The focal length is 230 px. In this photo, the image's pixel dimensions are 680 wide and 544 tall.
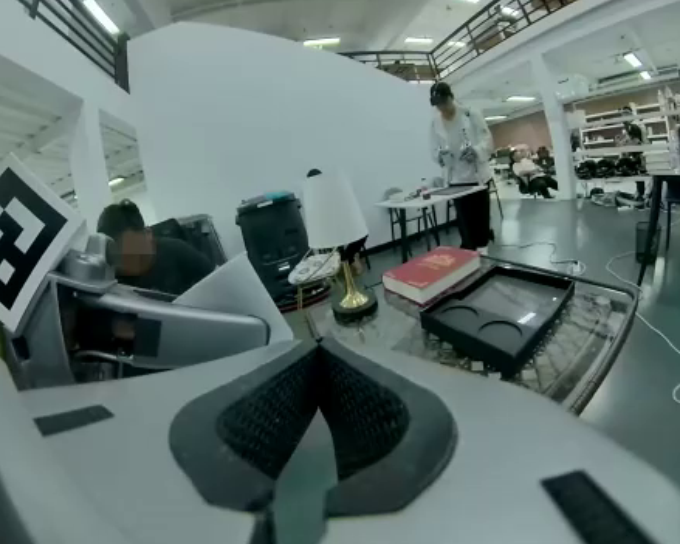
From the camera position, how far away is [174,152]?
2.000 meters

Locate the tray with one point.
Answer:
(504,313)

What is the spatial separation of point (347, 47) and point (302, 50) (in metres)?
2.743

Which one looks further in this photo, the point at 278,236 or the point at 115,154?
the point at 115,154

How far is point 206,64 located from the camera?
70.43 inches

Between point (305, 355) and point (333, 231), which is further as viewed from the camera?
point (333, 231)

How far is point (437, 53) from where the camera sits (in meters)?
3.673

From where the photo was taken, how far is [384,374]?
3.24 inches

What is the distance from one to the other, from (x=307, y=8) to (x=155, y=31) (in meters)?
3.394

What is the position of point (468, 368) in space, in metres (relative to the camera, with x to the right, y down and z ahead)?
(0.227, 0.176, 0.393)

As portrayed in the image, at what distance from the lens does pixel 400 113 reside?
275.1 cm

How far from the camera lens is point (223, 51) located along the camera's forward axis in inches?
70.72

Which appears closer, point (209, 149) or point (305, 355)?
point (305, 355)

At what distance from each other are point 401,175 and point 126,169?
477.1 centimetres

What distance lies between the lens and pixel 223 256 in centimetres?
218.1

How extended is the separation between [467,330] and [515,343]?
8.7 cm

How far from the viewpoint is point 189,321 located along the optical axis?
0.105m

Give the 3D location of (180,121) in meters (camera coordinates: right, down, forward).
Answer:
(-1.790, -1.626, 1.917)
